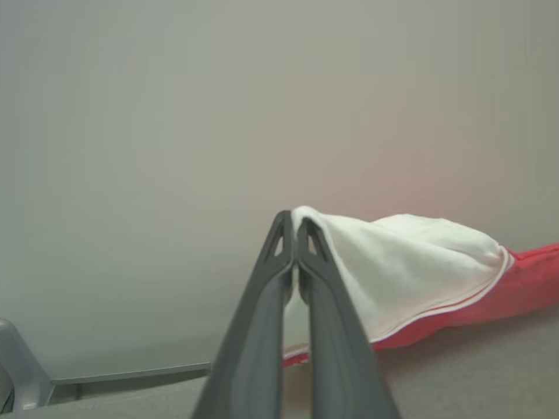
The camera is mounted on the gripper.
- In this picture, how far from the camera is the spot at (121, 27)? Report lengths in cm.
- about 27.1 cm
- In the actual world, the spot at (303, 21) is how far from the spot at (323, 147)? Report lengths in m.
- about 0.138 m
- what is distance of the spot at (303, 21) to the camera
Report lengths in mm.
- about 281 mm
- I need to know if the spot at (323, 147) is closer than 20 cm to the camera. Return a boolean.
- false
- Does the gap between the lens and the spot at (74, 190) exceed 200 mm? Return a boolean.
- true
